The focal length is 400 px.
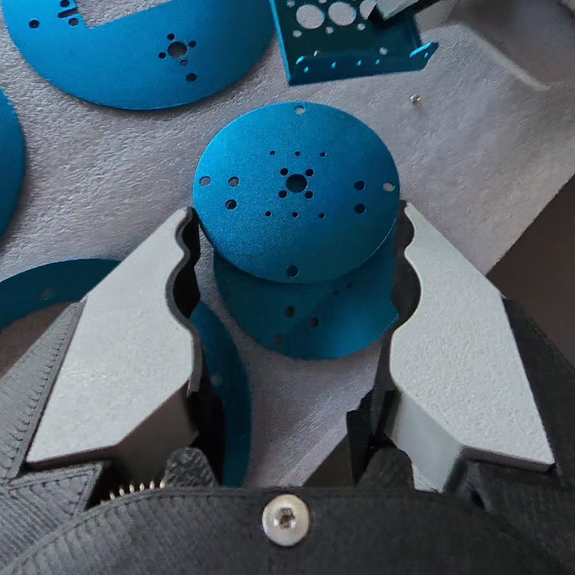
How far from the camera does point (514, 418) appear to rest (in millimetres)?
68

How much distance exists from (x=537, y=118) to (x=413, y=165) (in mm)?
66

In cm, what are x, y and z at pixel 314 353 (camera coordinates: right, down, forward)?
(1.1, 2.4, 15.4)

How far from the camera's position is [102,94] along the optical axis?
6.28 inches

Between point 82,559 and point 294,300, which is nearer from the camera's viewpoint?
point 82,559

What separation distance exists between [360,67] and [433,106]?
0.08m

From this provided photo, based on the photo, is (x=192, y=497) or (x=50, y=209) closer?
(x=192, y=497)

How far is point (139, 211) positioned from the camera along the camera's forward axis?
0.515 ft

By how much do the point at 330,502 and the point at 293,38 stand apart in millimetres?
111

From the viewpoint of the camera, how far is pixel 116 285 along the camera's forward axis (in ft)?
0.32

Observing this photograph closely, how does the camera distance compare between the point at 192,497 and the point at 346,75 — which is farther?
the point at 346,75

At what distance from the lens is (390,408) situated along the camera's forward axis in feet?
0.24

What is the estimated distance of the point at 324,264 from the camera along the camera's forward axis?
146 mm

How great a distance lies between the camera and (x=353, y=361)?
0.16 metres

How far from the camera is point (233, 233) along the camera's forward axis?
5.82 inches

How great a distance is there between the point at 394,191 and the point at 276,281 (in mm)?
57

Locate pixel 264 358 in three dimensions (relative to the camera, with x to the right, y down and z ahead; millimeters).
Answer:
(-9, 25, 155)

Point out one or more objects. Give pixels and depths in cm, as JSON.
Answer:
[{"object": "small blue drilled disc", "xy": [294, 195], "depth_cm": 15.0}, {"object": "bracket", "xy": [338, 10], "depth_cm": 11.2}, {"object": "tiny screw", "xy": [416, 99], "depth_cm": 16.9}, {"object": "white foam sheet", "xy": [112, 159], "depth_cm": 15.9}]
